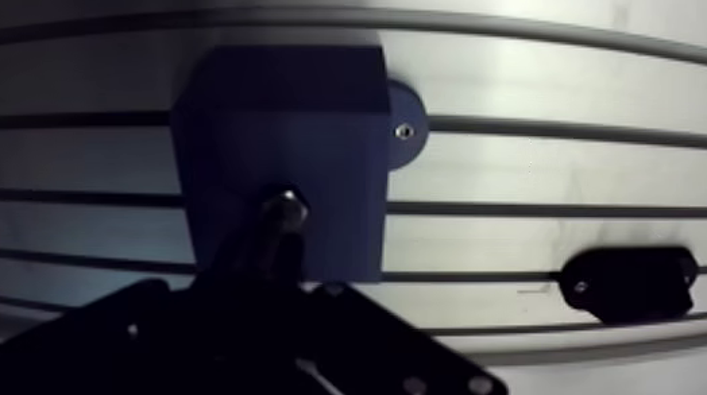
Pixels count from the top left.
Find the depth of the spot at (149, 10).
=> 8 inches
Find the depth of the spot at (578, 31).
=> 9 inches
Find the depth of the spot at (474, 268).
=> 12 inches
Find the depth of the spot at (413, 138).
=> 9 inches
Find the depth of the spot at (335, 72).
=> 8 inches
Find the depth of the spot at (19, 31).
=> 8 inches
